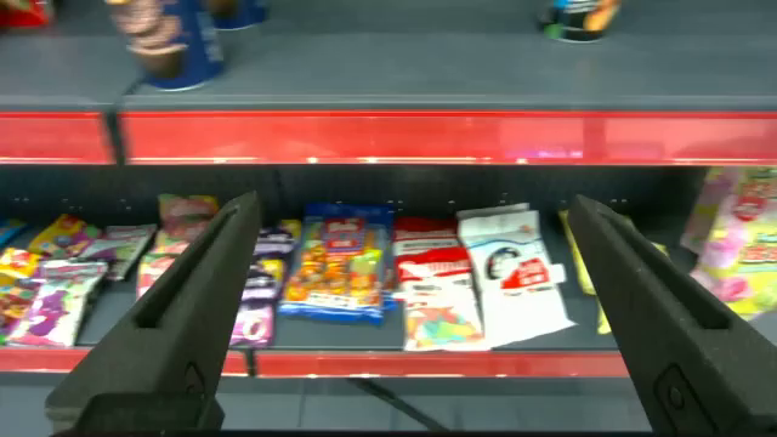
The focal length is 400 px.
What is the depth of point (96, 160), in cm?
31.9
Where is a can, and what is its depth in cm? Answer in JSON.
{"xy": [576, 20], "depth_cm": 37.0}
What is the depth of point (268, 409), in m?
0.91
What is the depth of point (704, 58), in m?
0.35
